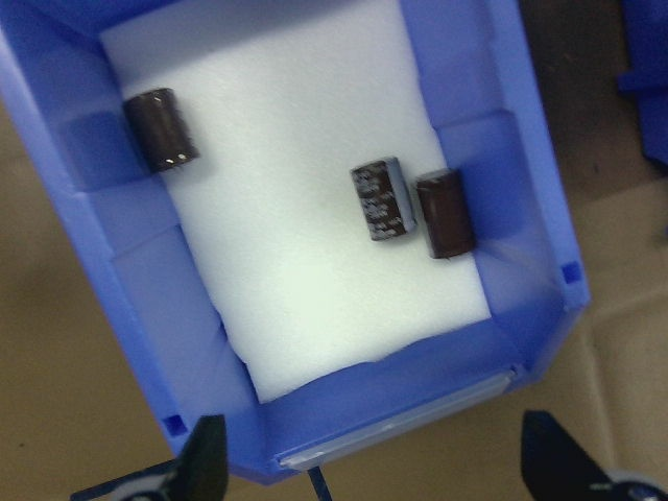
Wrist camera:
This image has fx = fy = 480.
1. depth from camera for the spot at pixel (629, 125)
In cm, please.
35 centimetres.
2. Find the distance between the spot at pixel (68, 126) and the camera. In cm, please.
21 centimetres.
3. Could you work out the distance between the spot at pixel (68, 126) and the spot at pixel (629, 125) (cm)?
36 centimetres.
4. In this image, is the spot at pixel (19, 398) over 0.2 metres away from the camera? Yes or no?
Yes.
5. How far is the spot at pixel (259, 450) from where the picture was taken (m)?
0.30 metres.
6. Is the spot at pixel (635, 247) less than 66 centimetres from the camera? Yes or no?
Yes.
